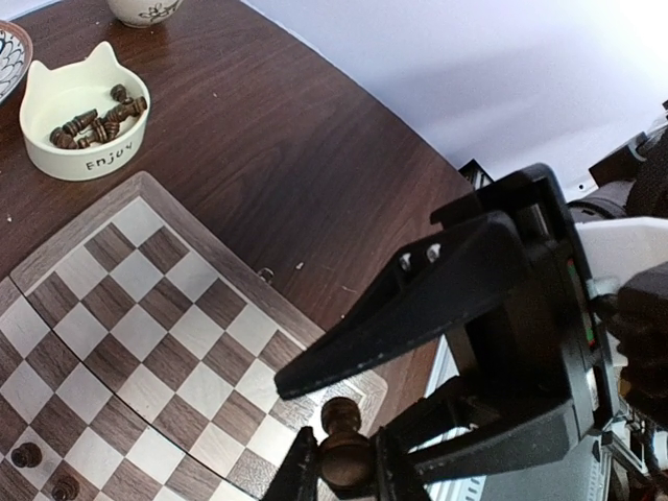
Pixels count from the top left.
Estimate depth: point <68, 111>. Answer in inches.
~9.8 in.
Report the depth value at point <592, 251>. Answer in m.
~0.093 m.
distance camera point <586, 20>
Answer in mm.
~363 mm.
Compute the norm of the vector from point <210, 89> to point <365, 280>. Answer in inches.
~11.5 in.
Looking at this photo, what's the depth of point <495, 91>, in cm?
~51.3 cm.
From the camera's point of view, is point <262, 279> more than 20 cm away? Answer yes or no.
Yes.
